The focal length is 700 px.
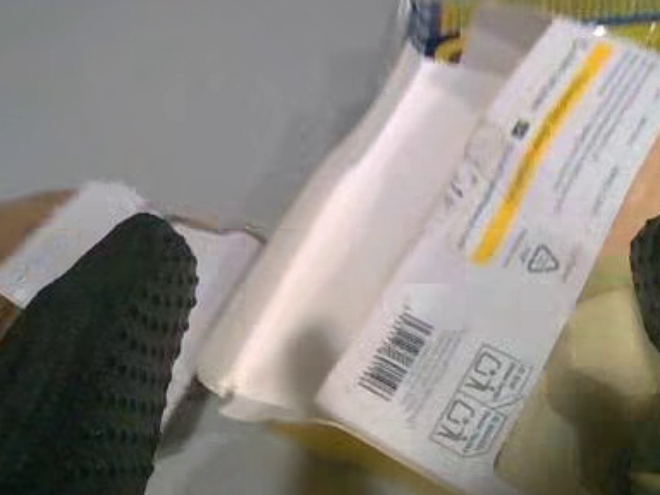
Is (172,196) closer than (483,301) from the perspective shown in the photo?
No

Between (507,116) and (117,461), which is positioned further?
(507,116)

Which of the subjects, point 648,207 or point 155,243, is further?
point 648,207

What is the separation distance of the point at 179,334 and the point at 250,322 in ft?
0.244

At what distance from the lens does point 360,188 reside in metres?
0.178

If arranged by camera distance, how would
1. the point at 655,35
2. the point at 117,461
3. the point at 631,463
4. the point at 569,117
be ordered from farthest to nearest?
the point at 655,35 > the point at 569,117 > the point at 631,463 > the point at 117,461

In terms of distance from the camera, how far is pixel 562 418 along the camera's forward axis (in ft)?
0.398

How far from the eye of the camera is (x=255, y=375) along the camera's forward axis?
16.3cm

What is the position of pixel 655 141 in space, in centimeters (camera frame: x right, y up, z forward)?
(6.9, 2.2, 14.3)

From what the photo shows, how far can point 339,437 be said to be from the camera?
14.1cm

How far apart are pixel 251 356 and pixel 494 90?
0.094 m

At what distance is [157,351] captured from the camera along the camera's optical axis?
3.33 inches

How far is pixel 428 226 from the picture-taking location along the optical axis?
15.2 cm

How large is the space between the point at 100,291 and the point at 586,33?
0.135 meters

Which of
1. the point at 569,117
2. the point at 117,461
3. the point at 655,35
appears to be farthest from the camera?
the point at 655,35

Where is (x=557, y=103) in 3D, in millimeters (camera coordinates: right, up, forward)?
(52, 33, 156)

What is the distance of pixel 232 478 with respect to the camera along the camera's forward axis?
155 mm

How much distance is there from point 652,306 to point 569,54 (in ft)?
0.291

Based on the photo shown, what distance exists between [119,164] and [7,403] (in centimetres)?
18.6

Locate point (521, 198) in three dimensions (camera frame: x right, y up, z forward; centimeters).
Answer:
(4.0, 1.0, 14.5)

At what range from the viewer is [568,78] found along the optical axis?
0.523ft

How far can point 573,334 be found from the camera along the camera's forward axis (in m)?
0.127

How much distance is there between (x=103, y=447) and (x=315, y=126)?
0.608 ft
